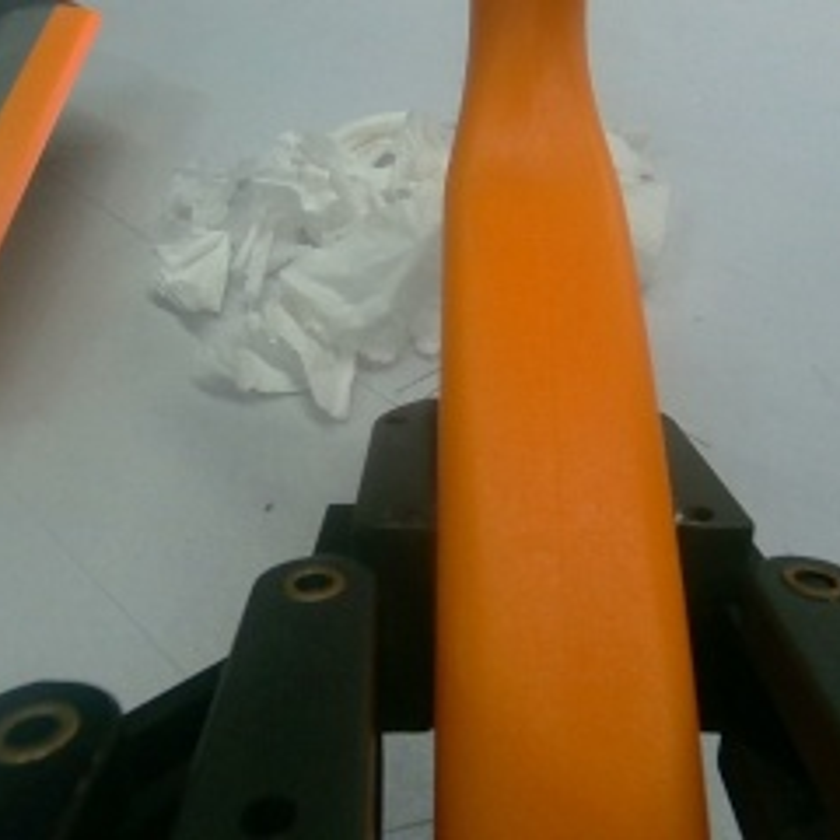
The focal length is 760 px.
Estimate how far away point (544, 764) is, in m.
0.06
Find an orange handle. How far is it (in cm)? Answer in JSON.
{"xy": [568, 712], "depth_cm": 6.5}
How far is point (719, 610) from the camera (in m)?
0.08
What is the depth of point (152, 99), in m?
0.34
